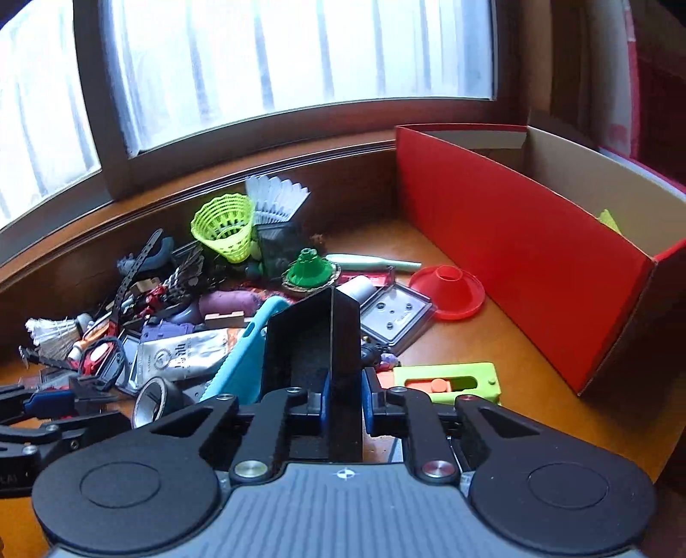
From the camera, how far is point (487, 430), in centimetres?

6.9 centimetres

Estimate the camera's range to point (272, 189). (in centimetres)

29.3 centimetres

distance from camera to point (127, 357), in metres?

0.237 metres

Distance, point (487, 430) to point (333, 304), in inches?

3.7 inches

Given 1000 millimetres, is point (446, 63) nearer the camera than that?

yes

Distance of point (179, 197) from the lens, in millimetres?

306 millimetres

